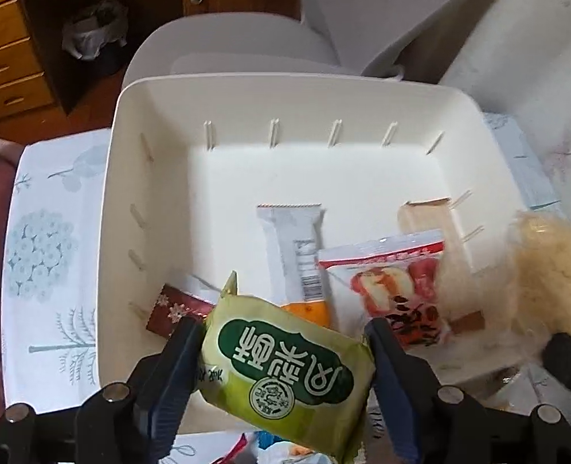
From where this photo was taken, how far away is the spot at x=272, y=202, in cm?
31.0 cm.

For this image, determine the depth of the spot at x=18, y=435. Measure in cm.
Its depth is about 5.2 cm.

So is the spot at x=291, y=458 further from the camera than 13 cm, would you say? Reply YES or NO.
YES

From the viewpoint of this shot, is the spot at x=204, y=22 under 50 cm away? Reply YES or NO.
NO

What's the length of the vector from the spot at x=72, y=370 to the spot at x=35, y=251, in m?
I get 0.113 m.

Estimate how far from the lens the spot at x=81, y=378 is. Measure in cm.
22.5 cm.

